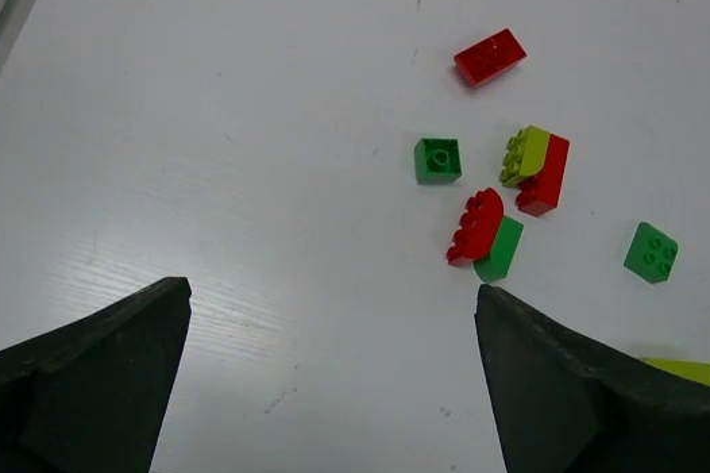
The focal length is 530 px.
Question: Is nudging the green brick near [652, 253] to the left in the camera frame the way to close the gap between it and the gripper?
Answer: yes

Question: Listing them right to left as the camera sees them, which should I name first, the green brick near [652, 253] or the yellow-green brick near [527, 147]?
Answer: the green brick

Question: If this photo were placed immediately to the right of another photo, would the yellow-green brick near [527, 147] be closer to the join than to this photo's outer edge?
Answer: no

